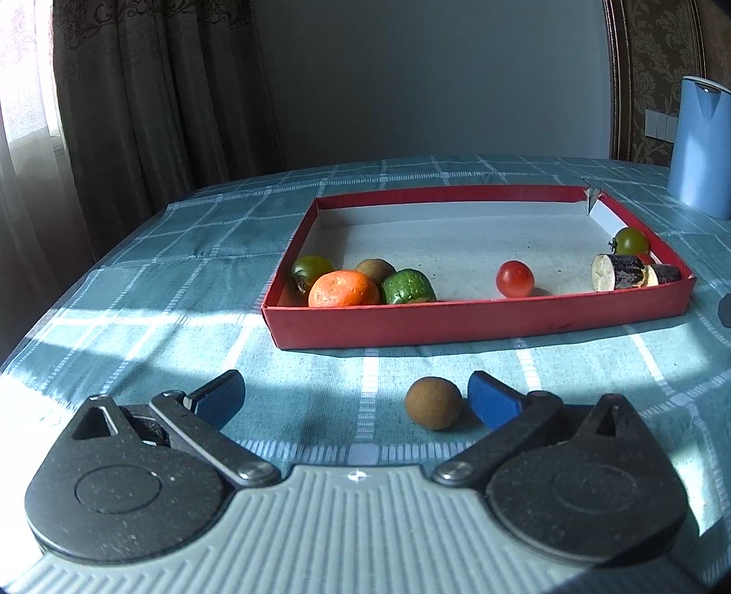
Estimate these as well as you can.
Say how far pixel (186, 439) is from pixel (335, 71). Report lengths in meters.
1.282 meters.
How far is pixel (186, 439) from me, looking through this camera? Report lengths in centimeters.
7.1 centimeters.
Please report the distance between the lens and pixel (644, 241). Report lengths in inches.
8.5 inches.
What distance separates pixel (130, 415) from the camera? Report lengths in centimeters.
8.1 centimeters.
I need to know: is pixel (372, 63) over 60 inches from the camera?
No.
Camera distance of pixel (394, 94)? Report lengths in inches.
41.2 inches.
